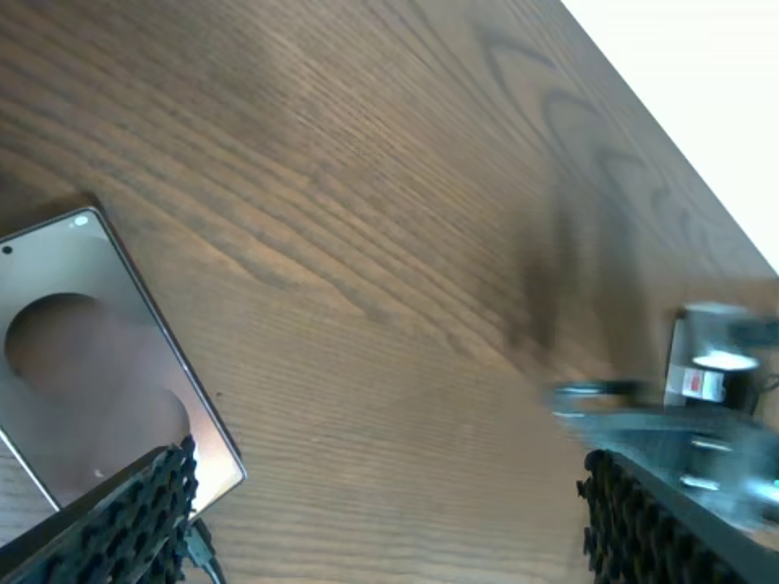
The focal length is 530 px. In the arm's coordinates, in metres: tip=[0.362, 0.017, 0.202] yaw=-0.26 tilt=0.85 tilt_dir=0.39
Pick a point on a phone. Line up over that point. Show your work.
Phone: at (33, 310)
Where the gripper would land: (110, 368)
Offset right in the image ≈ -0.030 m
Offset up in the image ≈ 0.027 m
Image right, in the arm's axes = (cos(yaw), sin(yaw)) = (cos(-0.26), sin(-0.26)) = (0.966, -0.257)
Image up, in the arm's axes = (-sin(yaw), cos(yaw)) = (0.257, 0.966)
Move = offset right · image right + offset up · image up = -0.030 · (0.966, -0.257) + 0.027 · (0.257, 0.966) = (-0.022, 0.034) m
New position = tip + move = (0.362, 0.017) + (-0.022, 0.034) = (0.340, 0.051) m
Length of the move = √((-0.022)² + 0.034²) = 0.040 m
Already lined up (within 0.02 m)? 0.040 ≥ 0.02, so no
